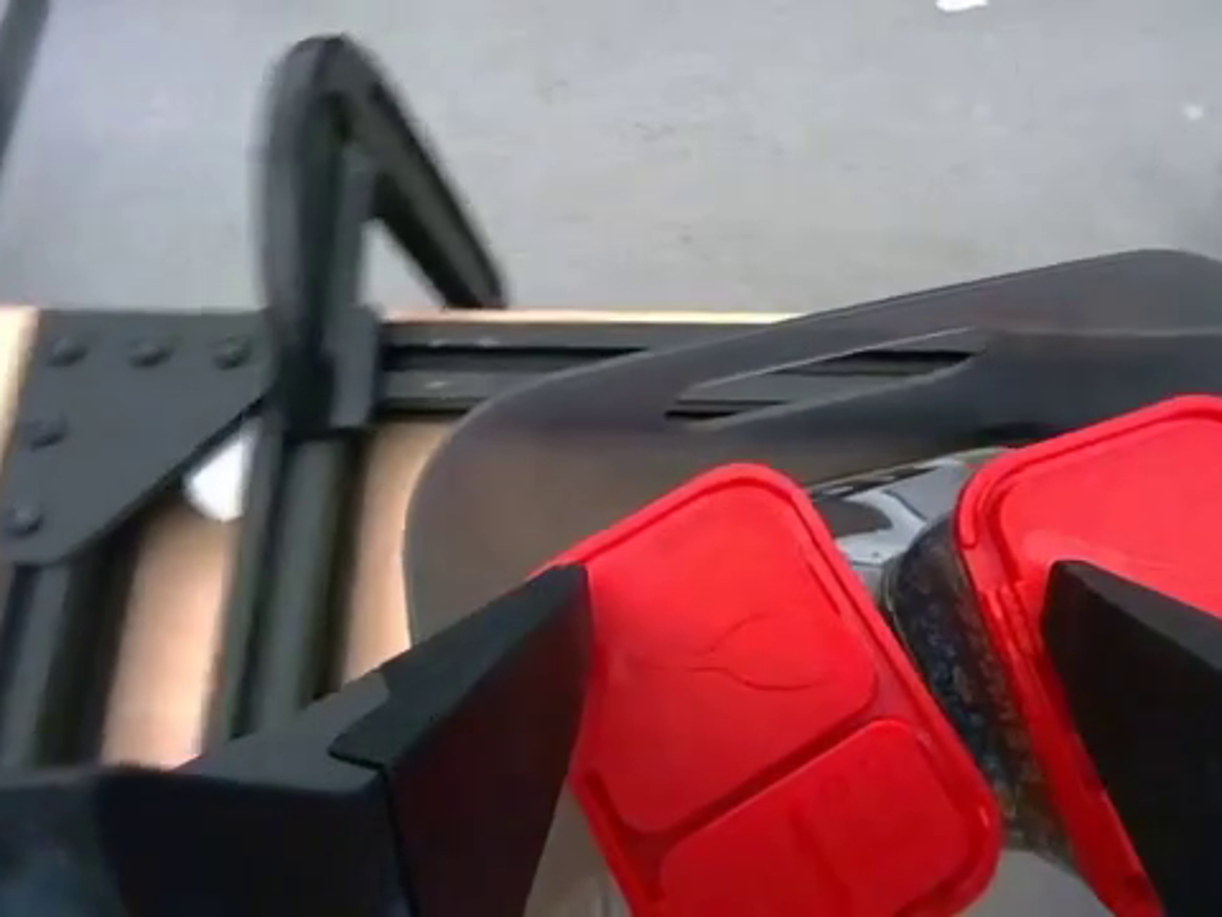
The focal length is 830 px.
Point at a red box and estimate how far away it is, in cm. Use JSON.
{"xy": [777, 785], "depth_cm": 10.2}
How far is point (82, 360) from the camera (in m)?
0.190
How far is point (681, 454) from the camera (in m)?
0.175
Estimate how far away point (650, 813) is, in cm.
10.2
